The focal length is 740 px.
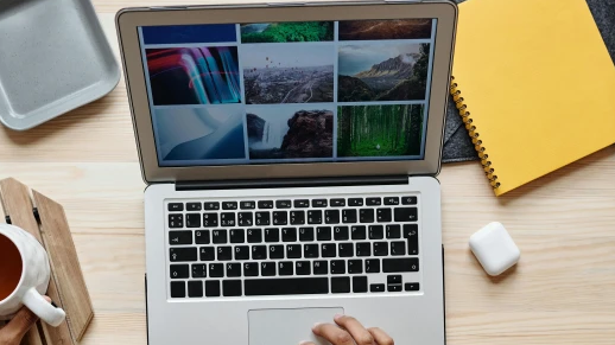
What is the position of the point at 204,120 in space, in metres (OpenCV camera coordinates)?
(-0.11, -0.05, 0.77)

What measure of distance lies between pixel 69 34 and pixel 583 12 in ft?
2.04

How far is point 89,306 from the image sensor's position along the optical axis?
841 mm

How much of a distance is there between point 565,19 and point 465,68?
14 centimetres

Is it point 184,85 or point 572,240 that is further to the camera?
point 572,240

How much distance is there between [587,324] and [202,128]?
49 cm

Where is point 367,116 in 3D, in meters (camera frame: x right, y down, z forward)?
(0.06, -0.06, 0.77)

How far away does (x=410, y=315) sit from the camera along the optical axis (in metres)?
0.82

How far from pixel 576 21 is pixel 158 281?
58 centimetres

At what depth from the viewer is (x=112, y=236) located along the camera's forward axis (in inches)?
34.0

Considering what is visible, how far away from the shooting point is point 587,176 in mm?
881

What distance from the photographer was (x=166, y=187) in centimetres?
82

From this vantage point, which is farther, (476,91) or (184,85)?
(476,91)

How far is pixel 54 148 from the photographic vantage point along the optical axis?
34.5 inches

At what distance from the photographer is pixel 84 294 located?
843 millimetres

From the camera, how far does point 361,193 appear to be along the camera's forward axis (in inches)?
32.3

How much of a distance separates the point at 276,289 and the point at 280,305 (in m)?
0.02

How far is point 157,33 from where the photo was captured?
2.25ft

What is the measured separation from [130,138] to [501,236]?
0.45 metres

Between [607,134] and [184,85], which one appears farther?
[607,134]

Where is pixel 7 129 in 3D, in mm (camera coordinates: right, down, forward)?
(-356, -51, 878)
